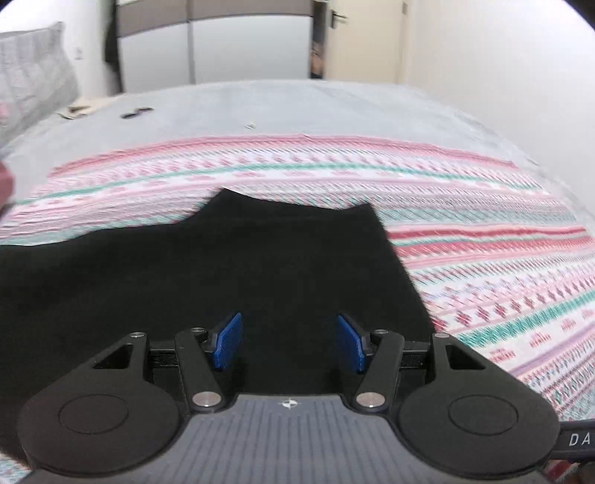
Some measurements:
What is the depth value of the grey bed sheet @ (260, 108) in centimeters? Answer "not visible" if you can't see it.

~71.5 centimeters

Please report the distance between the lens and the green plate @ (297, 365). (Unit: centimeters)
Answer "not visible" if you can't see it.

not visible

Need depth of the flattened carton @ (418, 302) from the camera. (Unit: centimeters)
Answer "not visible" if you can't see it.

not visible

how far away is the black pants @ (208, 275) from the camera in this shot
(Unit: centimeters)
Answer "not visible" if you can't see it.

~23.3 centimeters

